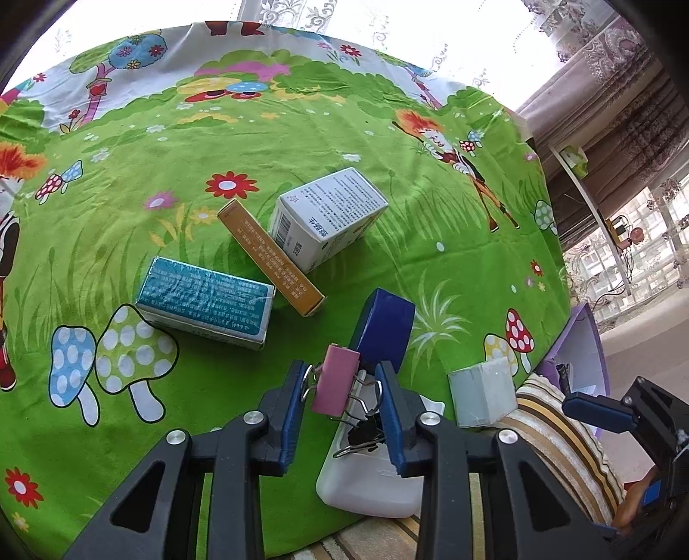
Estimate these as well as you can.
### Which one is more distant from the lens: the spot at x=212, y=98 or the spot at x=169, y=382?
the spot at x=212, y=98

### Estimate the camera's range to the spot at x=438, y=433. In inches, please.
2.8 inches

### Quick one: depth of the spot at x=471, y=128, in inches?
15.0 inches

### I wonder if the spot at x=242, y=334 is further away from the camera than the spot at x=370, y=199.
no

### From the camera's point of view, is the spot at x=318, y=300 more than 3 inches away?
yes

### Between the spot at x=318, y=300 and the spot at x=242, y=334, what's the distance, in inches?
1.6 inches

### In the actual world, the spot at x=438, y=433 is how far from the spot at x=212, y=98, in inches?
14.4 inches

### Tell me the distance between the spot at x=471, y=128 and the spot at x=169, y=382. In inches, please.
22.3 inches

